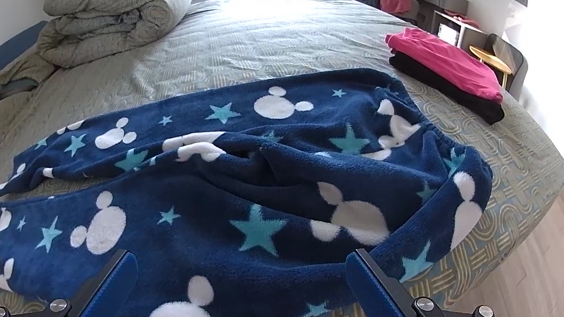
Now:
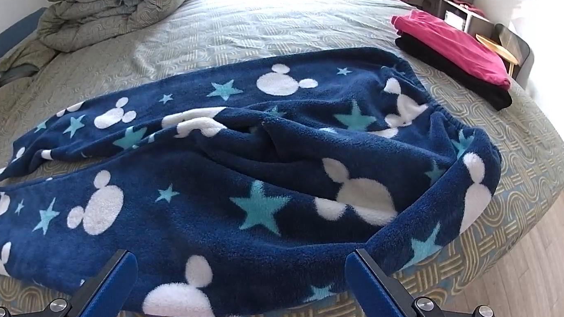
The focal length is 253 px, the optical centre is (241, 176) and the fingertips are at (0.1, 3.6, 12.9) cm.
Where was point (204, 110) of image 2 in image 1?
[204, 134]
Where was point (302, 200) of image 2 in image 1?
[298, 222]
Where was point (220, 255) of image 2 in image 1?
[221, 275]
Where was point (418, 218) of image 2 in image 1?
[408, 238]
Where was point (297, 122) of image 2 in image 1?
[294, 147]
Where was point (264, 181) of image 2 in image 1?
[262, 205]
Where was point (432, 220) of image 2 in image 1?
[422, 238]
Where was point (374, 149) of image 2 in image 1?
[367, 172]
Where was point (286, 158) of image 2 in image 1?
[283, 182]
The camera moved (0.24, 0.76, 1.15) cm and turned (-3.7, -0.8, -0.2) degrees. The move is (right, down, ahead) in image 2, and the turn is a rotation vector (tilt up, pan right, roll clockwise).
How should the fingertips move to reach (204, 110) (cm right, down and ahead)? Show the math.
Same point in image 1: (204, 134)
Lens distortion: small
With the camera's turn undone = (204, 134) rotated by (3.7, 0.8, 0.2) degrees = (207, 117)
Disparity in y = 117 - 110 = 7 px, too small to triangulate
Depth by eye ≈ 28.5 cm
Right of the camera ≈ -4.3 cm
Down from the camera ≈ -7.7 cm
Offset = (right, down, depth) - fingertips = (-4.3, -7.7, 28.5) - (0.1, 3.6, 12.9) = (-4.4, -11.3, 15.6) cm
Would the fingertips close on that exact spot? no
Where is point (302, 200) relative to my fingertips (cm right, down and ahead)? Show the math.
Same point in image 1: (298, 222)
Lens distortion: small
With the camera's turn undone = (298, 222) rotated by (3.7, 0.8, 0.2) degrees = (301, 206)
Disparity in y = 206 - 200 = 6 px, too small to triangulate
Depth by eye ≈ 21.2 cm
Right of the camera ≈ 5.3 cm
Down from the camera ≈ 2.1 cm
Offset = (right, down, depth) - fingertips = (5.3, 2.1, 21.2) - (0.1, 3.6, 12.9) = (5.2, -1.5, 8.3) cm
Would the fingertips close on that exact spot? no
